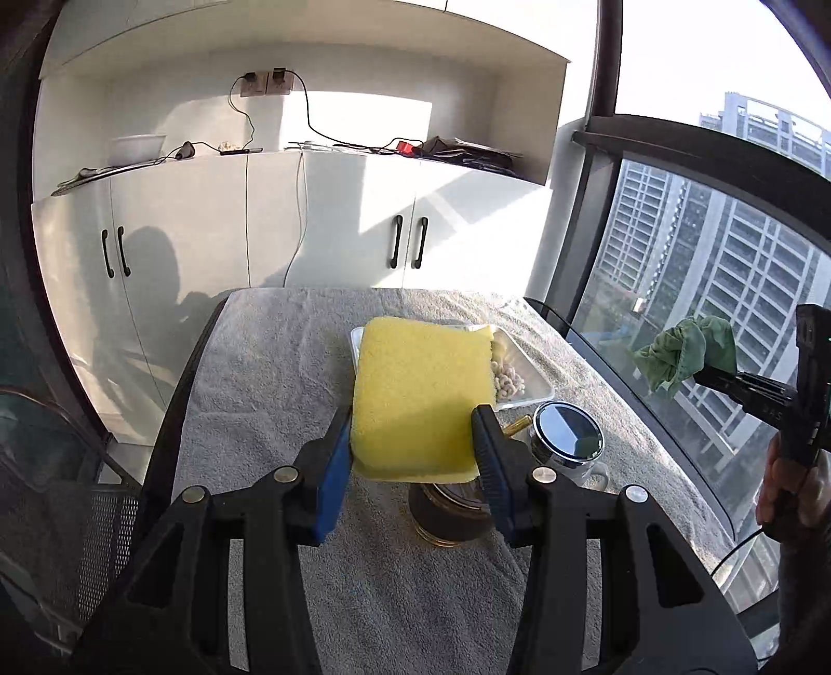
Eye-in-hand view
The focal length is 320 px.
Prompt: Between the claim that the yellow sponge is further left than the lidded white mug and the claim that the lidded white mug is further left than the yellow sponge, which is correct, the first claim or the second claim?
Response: The first claim

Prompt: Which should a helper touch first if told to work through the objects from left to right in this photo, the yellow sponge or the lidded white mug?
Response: The yellow sponge

